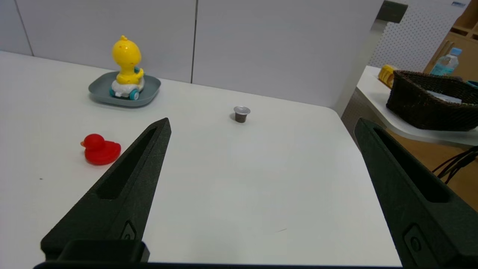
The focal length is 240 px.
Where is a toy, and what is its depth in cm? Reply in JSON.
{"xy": [102, 150], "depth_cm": 36.1}
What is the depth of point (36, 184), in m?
0.319
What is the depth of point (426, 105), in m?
0.633
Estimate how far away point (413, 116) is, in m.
0.672
